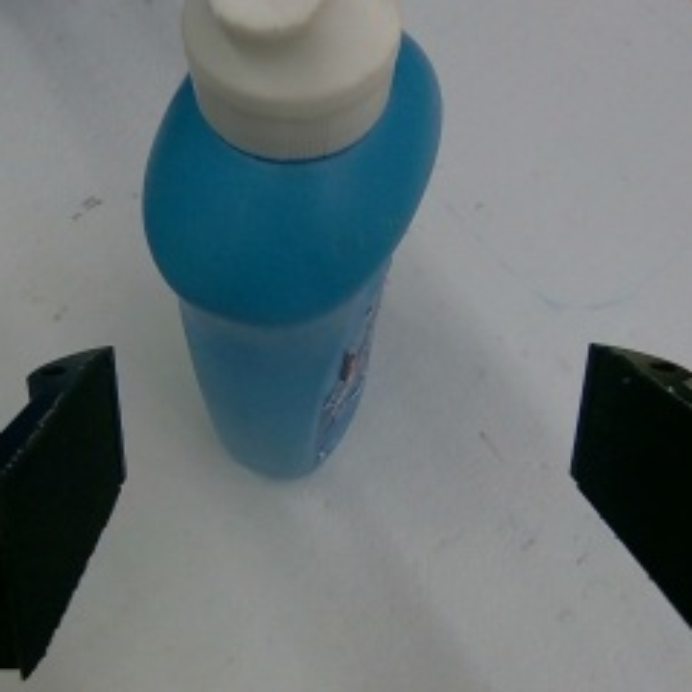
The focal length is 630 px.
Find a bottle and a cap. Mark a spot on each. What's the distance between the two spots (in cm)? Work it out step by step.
Bottle: at (298, 139), depth: about 9.5 cm
Cap: at (292, 59), depth: about 8.3 cm
Difference in the image plane: about 0.7 cm
Depth difference = 9.5 - 8.3 = 1.2 cm
Distance = sqrt(difference in the image plane^2 + depth difference^2) = sqrt(0.7^2 + 1.2^2) = 1.4 cm
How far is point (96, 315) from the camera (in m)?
0.281
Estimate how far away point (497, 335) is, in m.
0.277
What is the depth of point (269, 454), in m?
0.215
